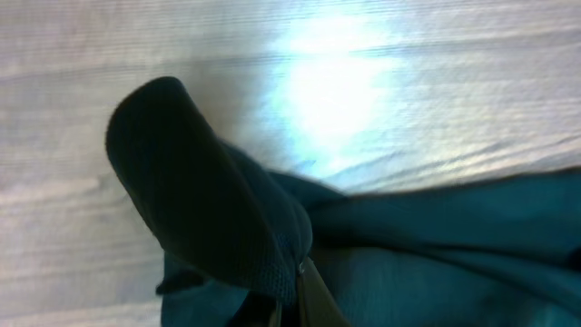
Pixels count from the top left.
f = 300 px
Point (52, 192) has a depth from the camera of 24.6 cm.
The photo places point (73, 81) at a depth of 23.3 cm.
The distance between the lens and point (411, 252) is 28.0 cm.
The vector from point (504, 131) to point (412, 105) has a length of 9.5 cm.
